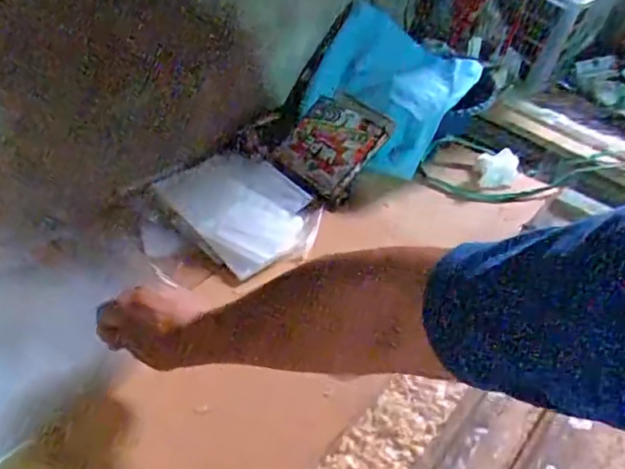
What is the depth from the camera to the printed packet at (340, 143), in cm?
93.5
